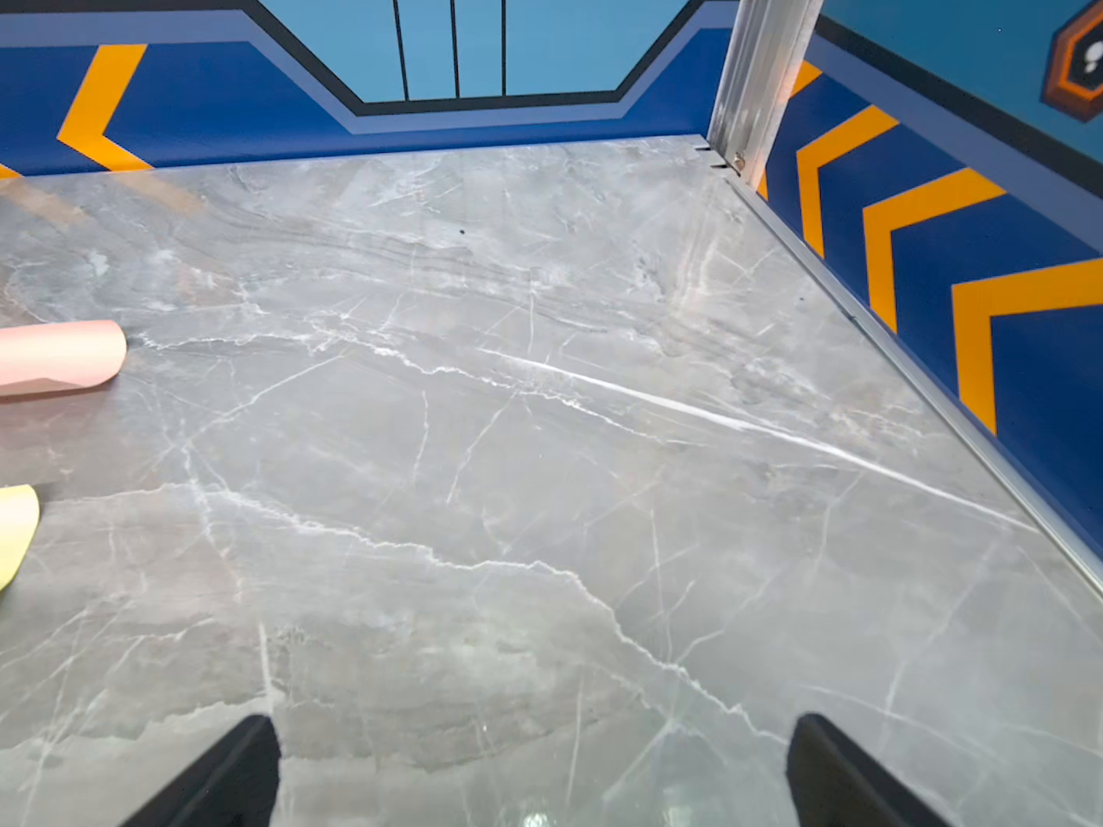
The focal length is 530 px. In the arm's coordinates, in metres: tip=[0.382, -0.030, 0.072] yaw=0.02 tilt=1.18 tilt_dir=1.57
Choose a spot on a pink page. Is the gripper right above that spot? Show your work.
Pink page: at (27, 357)
Where the gripper would land: (529, 806)
Error right in the picture ≈ -0.211 m
Error up in the picture ≈ 0.143 m
Picture right, in the arm's axes = (cos(yaw), sin(yaw)) = (cos(0.02), sin(0.02)) = (1.000, 0.020)
Picture up, in the arm's axes = (-sin(yaw), cos(yaw)) = (-0.020, 1.000)
Move = error right × picture right + error up × picture up = -0.211 × (1.000, 0.020) + 0.143 × (-0.020, 1.000) = (-0.214, 0.139) m
New position = tip + move = (0.382, -0.030) + (-0.214, 0.139) = (0.168, 0.109) m
Length of the move = √((-0.214)² + 0.139²) = 0.255 m
Lined up (within 0.02 m)? 0.255 ≥ 0.02, so no
